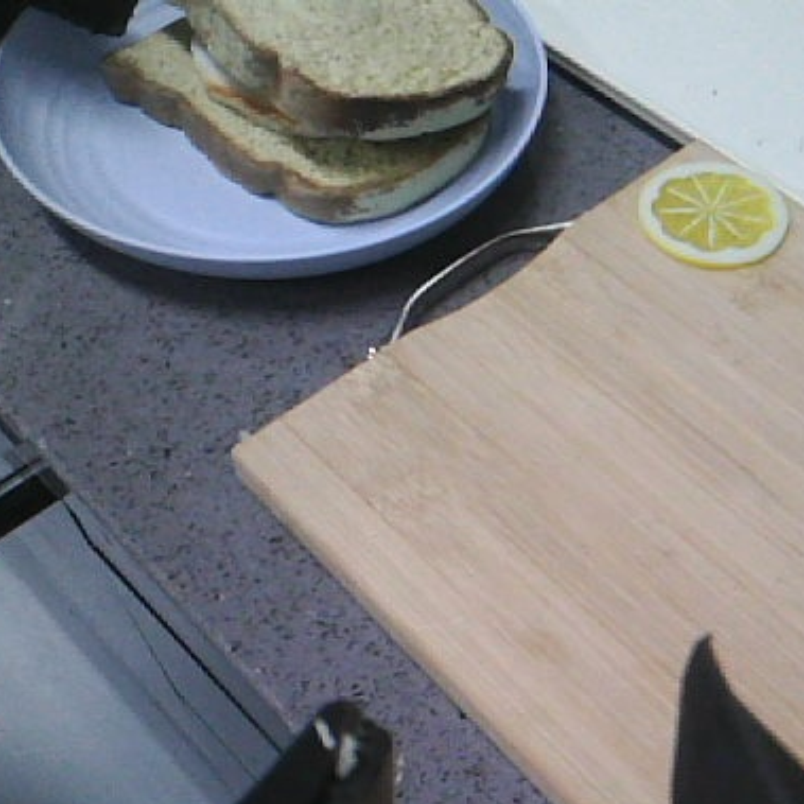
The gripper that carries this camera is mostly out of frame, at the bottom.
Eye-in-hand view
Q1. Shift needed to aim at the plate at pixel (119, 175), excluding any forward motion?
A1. left: 16.4 centimeters, then up: 3.9 centimeters

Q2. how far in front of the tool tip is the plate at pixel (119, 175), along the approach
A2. around 34.8 centimeters

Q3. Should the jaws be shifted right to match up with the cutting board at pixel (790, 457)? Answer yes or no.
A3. yes

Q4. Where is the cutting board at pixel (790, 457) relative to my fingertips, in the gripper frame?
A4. right: 9.1 centimeters, then down: 4.4 centimeters, then forward: 23.6 centimeters

